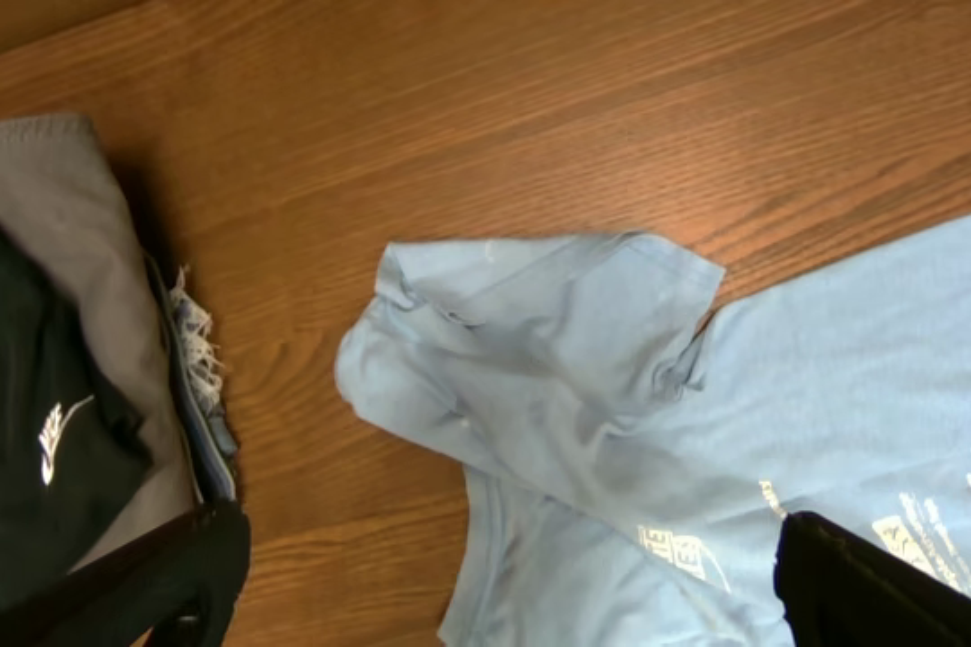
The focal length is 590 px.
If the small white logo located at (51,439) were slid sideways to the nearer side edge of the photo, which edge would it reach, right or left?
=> left
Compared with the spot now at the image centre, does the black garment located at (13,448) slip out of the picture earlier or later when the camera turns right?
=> earlier
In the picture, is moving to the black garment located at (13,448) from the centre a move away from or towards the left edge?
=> towards
